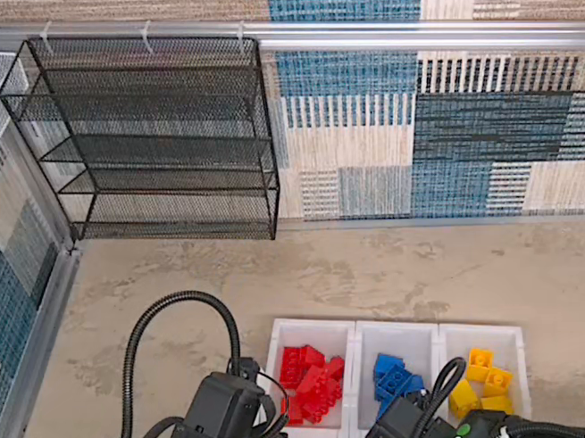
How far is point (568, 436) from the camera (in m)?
0.57
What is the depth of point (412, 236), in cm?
121.4
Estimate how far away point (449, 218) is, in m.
1.26
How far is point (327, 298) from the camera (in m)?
1.13
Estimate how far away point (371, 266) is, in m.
1.17
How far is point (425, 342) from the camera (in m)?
0.98
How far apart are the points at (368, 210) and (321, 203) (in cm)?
8.7
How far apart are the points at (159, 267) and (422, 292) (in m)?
0.46
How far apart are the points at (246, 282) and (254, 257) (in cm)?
5.3
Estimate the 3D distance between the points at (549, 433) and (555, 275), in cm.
61.3
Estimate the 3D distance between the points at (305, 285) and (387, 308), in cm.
14.7
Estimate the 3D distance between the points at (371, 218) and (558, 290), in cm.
36.5
